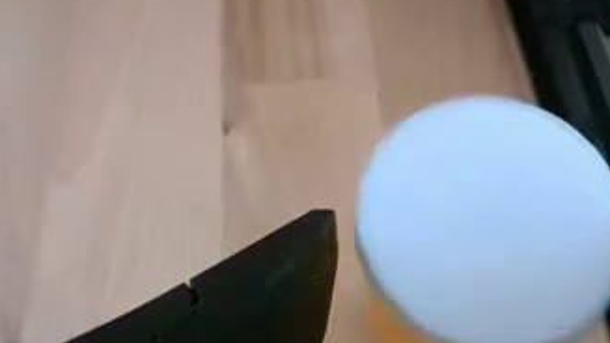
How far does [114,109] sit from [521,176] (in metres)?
0.132

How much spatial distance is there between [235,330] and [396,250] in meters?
0.034

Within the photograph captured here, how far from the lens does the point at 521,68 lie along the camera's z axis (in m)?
0.195

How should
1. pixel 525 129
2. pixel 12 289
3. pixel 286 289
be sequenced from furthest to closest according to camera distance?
pixel 12 289 > pixel 525 129 > pixel 286 289

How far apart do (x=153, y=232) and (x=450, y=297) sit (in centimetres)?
10.2

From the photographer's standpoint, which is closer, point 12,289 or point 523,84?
point 12,289

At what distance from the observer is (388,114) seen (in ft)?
0.617

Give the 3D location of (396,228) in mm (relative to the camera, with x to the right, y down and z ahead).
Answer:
(15, 9, 99)

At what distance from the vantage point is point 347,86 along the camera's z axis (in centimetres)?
19.4

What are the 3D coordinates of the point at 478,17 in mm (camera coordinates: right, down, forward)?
(61, -55, 205)

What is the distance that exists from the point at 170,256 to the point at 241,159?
0.033m

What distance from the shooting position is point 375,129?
0.609 feet

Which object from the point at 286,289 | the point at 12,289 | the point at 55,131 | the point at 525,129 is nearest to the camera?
the point at 286,289

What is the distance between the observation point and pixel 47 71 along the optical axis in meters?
0.201

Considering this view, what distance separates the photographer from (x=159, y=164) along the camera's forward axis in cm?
18.4

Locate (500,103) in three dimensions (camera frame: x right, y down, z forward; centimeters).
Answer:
(3.7, -1.3, 11.1)

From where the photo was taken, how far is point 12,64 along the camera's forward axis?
20.3 cm

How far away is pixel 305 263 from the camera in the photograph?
0.091 m

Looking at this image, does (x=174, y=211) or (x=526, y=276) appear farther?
(x=174, y=211)

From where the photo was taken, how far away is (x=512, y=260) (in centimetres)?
9.5

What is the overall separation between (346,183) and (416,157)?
0.072 m

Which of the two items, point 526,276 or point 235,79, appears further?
point 235,79

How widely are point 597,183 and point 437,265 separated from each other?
0.111 feet
